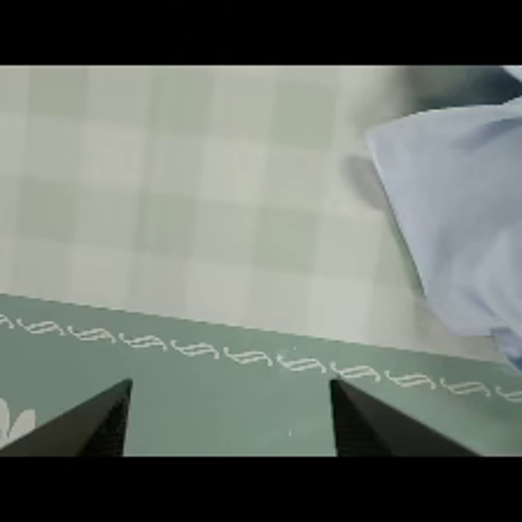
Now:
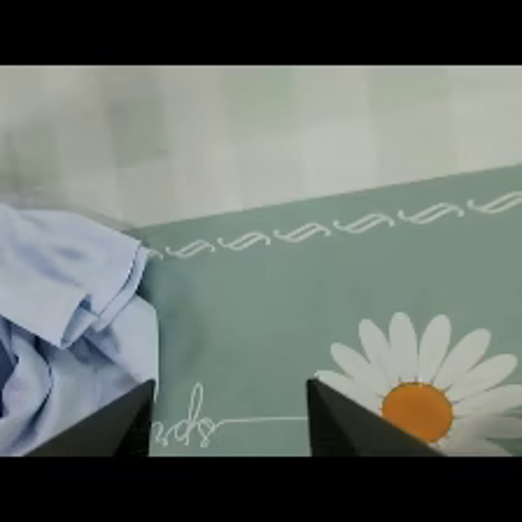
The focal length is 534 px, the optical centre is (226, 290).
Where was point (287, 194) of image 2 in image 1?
[396, 338]
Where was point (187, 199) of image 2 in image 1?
[303, 314]
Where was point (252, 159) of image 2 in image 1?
[375, 299]
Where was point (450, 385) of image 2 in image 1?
out of view
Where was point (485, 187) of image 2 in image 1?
out of view
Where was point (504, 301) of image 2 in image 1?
out of view
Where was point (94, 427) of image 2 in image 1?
on the gripper
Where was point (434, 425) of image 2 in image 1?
out of view
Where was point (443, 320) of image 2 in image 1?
out of view
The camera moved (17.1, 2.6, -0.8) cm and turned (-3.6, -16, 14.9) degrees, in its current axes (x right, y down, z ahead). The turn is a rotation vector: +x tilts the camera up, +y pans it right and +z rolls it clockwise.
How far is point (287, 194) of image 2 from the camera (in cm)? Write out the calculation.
Match in image 1: (396, 338)
Lens distortion: small
With the camera's turn undone = (396, 338) rotated by (3.6, 16, -14.9) degrees = (583, 236)
Disparity in x = 583 - 287 = 296 px
Pixels from centre = 583 - 226 = 357 px
Depth = (focal length * move right - pixels from centre * move ahead) / disparity = (534 * 17.1 - 357 * (-0.8)) / 296 = (9131.4 - (-285.6)) / 296 = 9417 / 296 = 31.8 cm
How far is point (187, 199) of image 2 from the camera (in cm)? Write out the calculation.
Match in image 1: (303, 314)
Lens distortion: small
With the camera's turn undone = (303, 314) rotated by (3.6, 16, -14.9) degrees = (464, 238)
Disparity in x = 464 - 187 = 277 px
Pixels from centre = 464 - 226 = 238 px
Depth = (focal length * move right - pixels from centre * move ahead) / disparity = (534 * 17.1 - 238 * (-0.8)) / 277 = (9131.4 - (-190.4)) / 277 = 9321.8 / 277 = 33.7 cm
